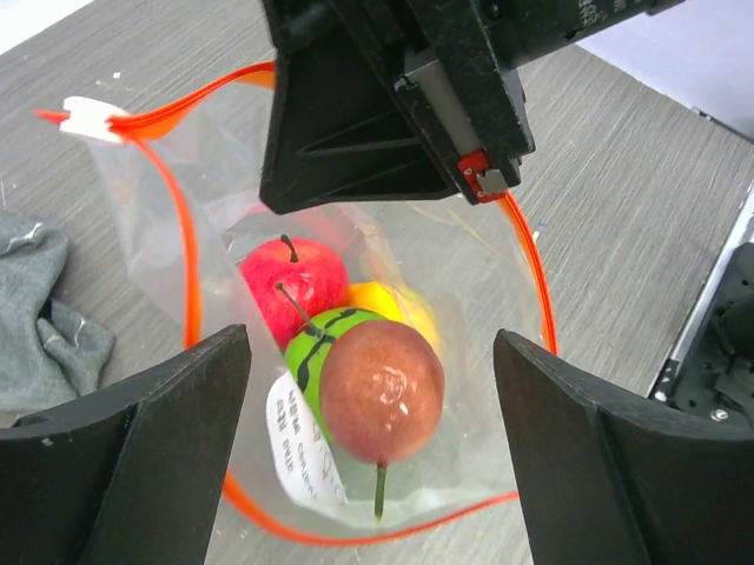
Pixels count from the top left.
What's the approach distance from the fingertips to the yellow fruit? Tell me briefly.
Roughly 11 centimeters ahead of the tips.
